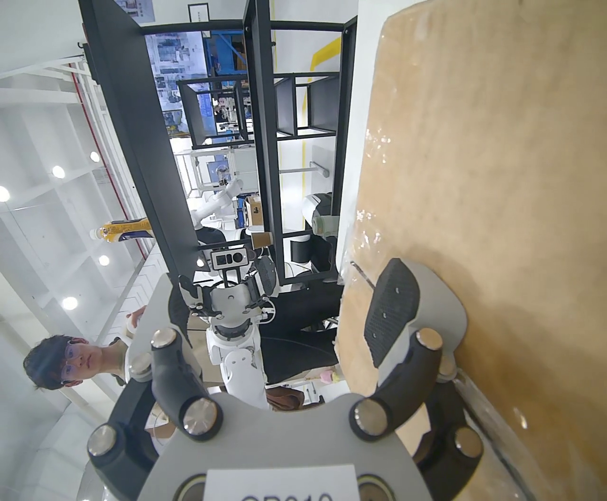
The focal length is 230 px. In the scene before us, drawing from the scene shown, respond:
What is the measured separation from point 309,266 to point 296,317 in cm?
62.6

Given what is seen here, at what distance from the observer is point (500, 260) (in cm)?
6.4

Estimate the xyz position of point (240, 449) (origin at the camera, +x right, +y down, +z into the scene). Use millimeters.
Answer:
(-13, 46, 50)

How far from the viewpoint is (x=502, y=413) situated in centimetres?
6.9

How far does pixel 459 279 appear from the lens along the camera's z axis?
0.08 meters

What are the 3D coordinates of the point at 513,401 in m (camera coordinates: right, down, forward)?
(0.067, 0.049, 0.066)

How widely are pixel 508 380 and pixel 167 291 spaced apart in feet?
0.42

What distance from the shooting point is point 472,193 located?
0.223 ft

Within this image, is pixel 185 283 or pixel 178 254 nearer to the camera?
pixel 185 283

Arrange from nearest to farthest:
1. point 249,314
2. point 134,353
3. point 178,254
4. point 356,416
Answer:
point 356,416
point 134,353
point 249,314
point 178,254

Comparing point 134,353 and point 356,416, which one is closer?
point 356,416

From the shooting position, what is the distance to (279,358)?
797 millimetres

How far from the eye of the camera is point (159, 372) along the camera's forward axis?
66 mm

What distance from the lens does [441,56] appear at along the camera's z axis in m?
0.07

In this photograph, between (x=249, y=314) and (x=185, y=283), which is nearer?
(x=185, y=283)

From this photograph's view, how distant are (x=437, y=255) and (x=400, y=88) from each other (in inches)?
2.60

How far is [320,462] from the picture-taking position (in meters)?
0.05

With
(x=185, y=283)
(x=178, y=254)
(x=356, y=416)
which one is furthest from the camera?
(x=178, y=254)

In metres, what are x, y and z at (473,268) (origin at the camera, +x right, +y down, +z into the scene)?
(0.057, 0.008, 0.074)

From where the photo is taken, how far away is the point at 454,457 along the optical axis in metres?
0.06

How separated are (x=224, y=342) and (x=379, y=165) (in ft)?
1.25

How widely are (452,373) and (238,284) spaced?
31.7 centimetres

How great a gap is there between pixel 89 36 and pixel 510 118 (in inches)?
26.04
